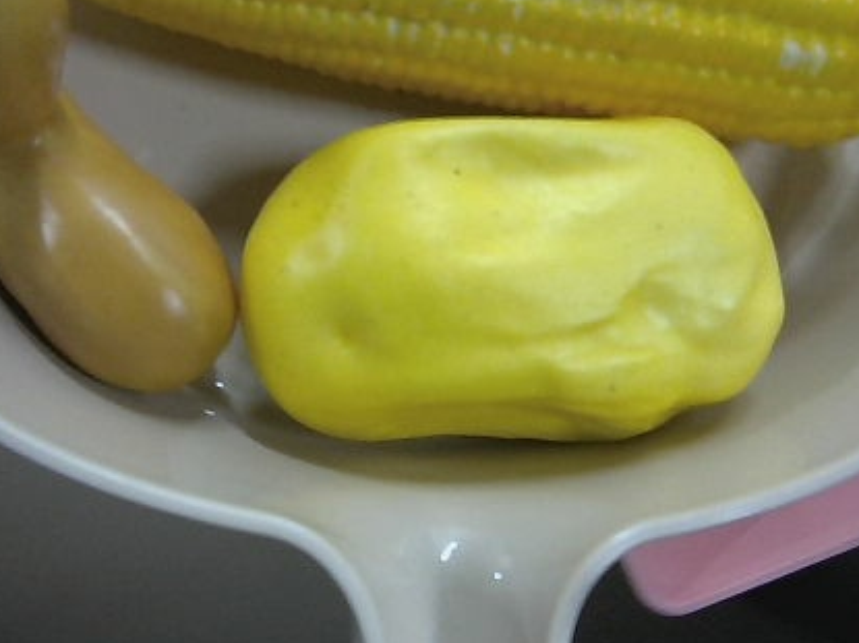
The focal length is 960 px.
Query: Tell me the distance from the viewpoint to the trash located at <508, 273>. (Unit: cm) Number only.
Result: 15.2
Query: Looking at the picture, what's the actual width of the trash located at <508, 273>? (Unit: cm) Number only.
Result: 5.3
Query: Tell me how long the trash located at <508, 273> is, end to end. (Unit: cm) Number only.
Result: 9.3
